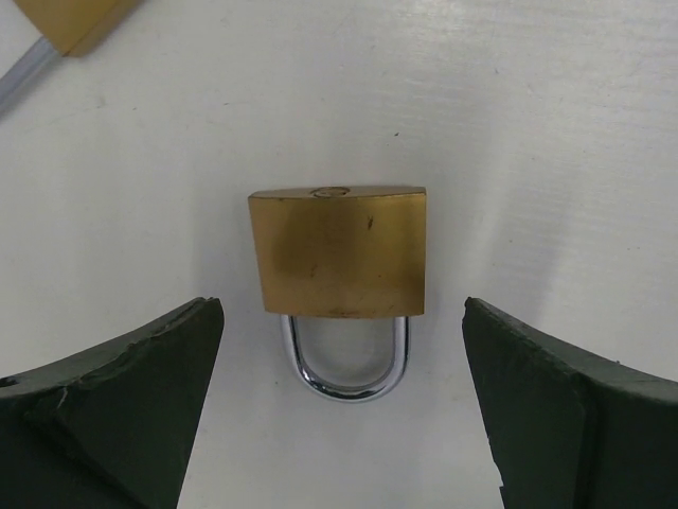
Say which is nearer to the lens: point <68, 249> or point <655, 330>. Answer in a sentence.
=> Of point <68, 249> and point <655, 330>, nearest the camera position is point <655, 330>.
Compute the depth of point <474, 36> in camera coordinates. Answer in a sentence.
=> From the look of it, point <474, 36> is 14cm from the camera.
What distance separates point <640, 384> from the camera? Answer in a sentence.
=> Relative to the camera, point <640, 384> sits at a depth of 8cm.
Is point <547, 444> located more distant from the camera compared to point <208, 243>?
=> No.
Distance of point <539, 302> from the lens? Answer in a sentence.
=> The distance from the camera to point <539, 302> comes out to 17cm.
